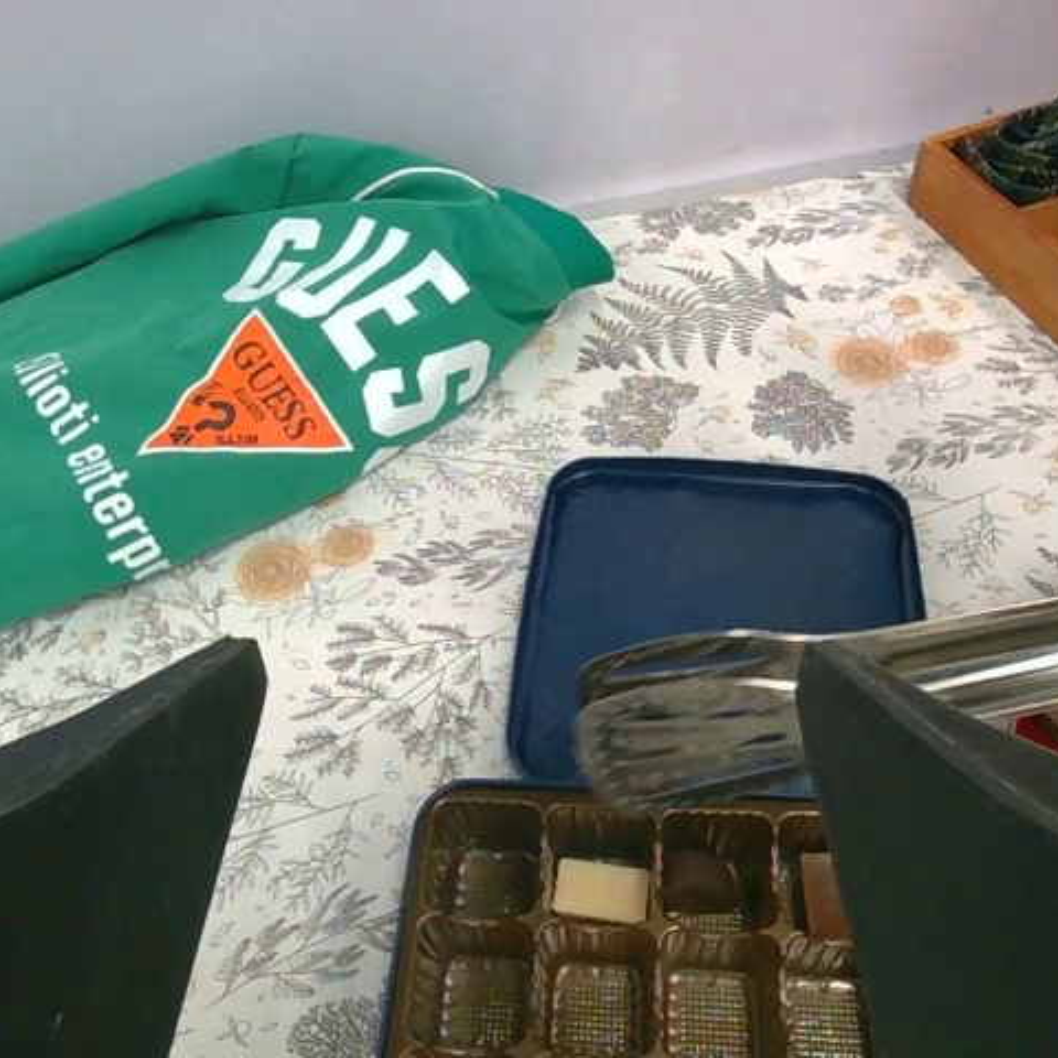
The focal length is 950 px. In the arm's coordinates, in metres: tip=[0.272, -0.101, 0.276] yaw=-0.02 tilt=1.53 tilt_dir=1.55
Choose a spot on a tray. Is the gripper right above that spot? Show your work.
Tray: pixel (523, 981)
Going straight down, the gripper lands at: (587, 1013)
Error right in the image ≈ -0.023 m
Error up in the image ≈ 0.012 m
Image right, in the arm's axes = (cos(yaw), sin(yaw)) = (cos(-0.02), sin(-0.02)) = (1.000, -0.020)
Image up, in the arm's axes = (-sin(yaw), cos(yaw)) = (0.020, 1.000)
Move = error right × image right + error up × image up = -0.023 × (1.000, -0.020) + 0.012 × (0.020, 1.000) = (-0.023, 0.012) m
New position = tip + move = (0.272, -0.101) + (-0.023, 0.012) = (0.249, -0.089) m
Length of the move = √((-0.023)² + 0.012²) = 0.026 m
Lined up (within 0.02 m)? 0.026 ≥ 0.02, so no
